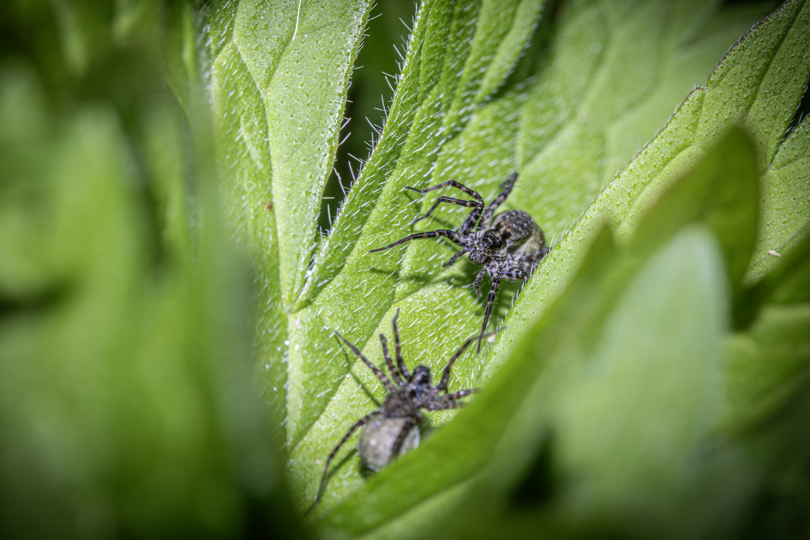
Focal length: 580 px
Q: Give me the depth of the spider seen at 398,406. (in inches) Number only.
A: 1.5
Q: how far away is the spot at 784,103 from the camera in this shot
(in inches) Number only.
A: 1.3
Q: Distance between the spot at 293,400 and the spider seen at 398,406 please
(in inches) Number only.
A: 0.3
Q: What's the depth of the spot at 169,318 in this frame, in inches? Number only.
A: 0.7
